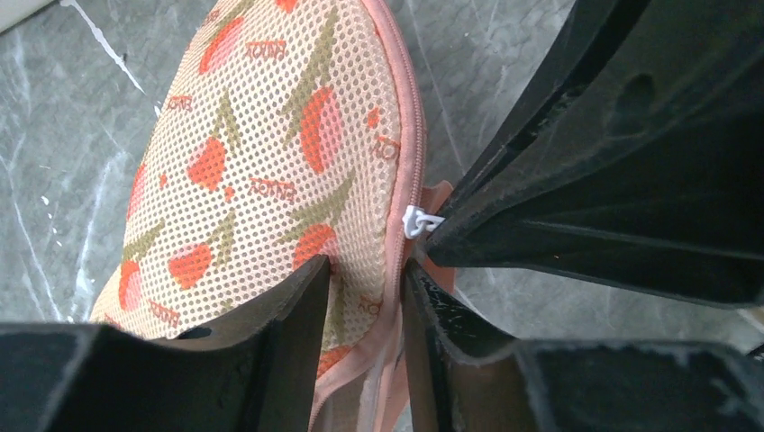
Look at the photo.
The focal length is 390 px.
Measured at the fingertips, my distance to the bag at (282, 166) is 0.049 m.
